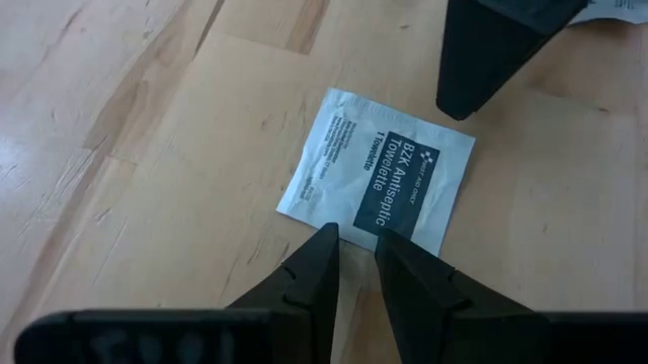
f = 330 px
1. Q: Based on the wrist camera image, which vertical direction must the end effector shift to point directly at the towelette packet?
up
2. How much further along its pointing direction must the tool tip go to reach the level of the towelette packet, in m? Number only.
0.006
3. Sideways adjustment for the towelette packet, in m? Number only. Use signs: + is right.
0.006
